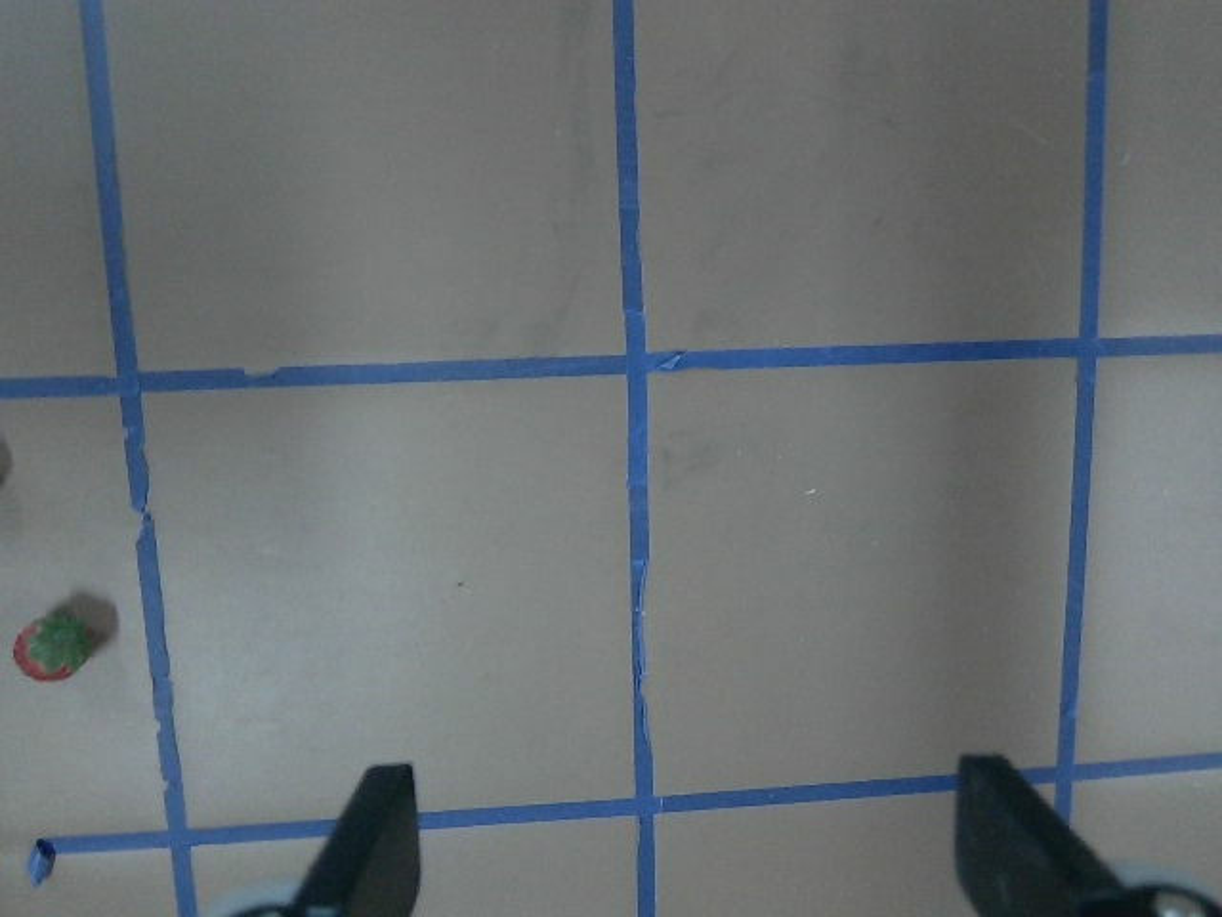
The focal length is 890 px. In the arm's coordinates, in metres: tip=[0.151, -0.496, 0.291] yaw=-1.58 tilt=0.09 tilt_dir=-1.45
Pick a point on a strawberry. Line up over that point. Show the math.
Strawberry: pixel (52, 648)
Spot straight below the gripper: (594, 522)
Gap right in the picture ≈ -0.255 m
Gap up in the picture ≈ -0.044 m
Picture right, in the arm's axes = (cos(yaw), sin(yaw)) = (cos(-1.58), sin(-1.58)) = (-0.009, -1.000)
Picture up, in the arm's axes = (-sin(yaw), cos(yaw)) = (1.000, -0.009)
Move = gap right × picture right + gap up × picture up = -0.255 × (-0.009, -1.000) + (-0.044) × (1.000, -0.009) = (-0.042, 0.255) m
Target = tip + move = (0.151, -0.496) + (-0.042, 0.255) = (0.109, -0.241) m
Distance to move = √((-0.042)² + 0.255²) = 0.258 m
Lined up before the move (within 0.02 m)? 0.258 ≥ 0.02, so no
